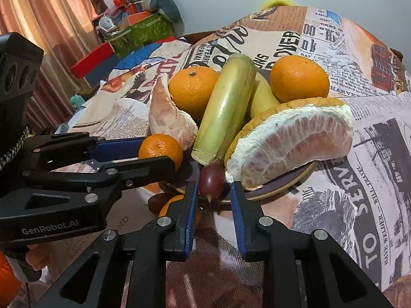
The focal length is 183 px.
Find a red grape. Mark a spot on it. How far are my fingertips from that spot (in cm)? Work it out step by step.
Where the fingertips would meet: pixel (213, 193), depth ≈ 12.9 cm
Red grape: pixel (211, 178), depth ≈ 12.8 cm
Forward = object depth - fingertip depth = 12.8 - 12.9 = -0.1 cm
Right of the fingertips ≈ -0.2 cm
Down from the fingertips ≈ -1.2 cm
Distance = √(forward² + right² + down²) = √((-0.1)² + (-0.2)² + (-1.2)²) = 1.2 cm
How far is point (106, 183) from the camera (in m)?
0.087
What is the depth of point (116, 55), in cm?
93.2
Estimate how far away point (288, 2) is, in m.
0.910
